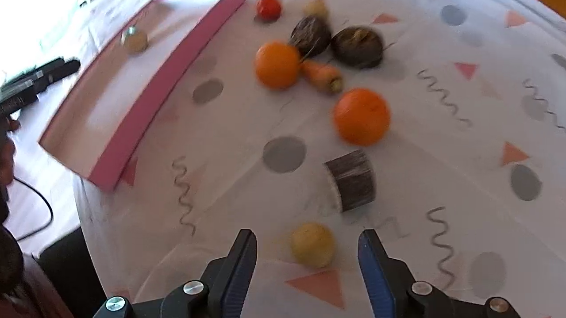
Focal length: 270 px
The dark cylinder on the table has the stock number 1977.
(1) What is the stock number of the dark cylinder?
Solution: The stock number of the dark cylinder is 1977.
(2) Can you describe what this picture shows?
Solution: A gripper with two dark fingers is over a table with a patterned white cloth, where oranges, a carrot, other produce-like items and a dark cylinder lie near a pink-edged tray.
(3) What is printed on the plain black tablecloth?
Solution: The tablecloth is white, not plain black; it has dots, triangles and squiggles.
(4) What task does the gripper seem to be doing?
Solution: It seems to be reaching to pick up a small round yellow item from the table.
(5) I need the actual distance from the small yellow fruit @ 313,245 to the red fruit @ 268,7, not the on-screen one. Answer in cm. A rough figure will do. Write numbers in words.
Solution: twenty-five centimetres
